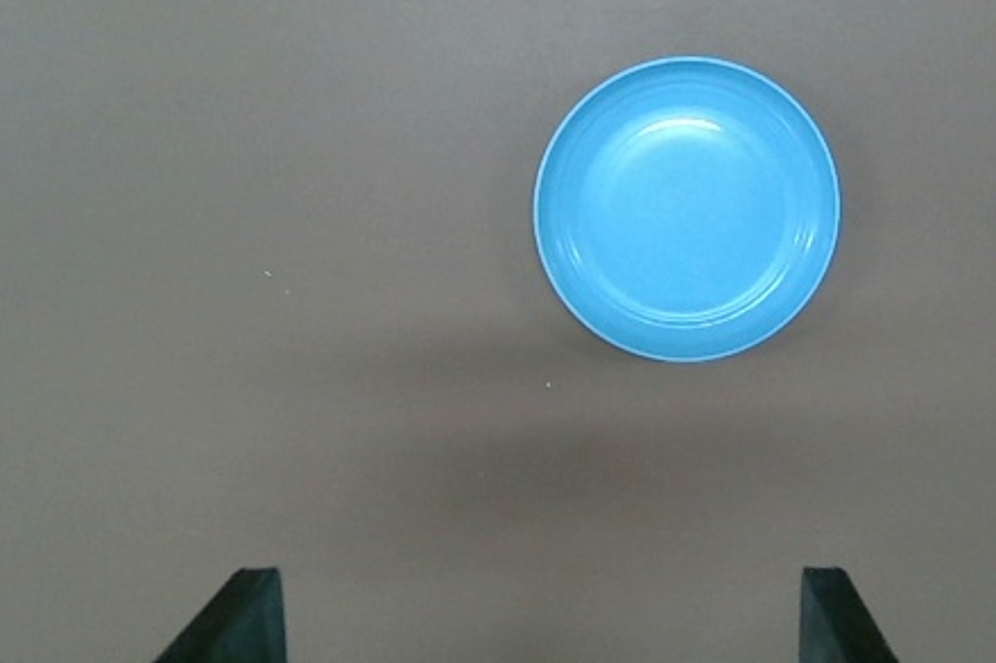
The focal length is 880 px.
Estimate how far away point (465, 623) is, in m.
0.631
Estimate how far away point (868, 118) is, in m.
0.581
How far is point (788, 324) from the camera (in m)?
0.602
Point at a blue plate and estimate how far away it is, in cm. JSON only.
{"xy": [684, 209], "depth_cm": 58.2}
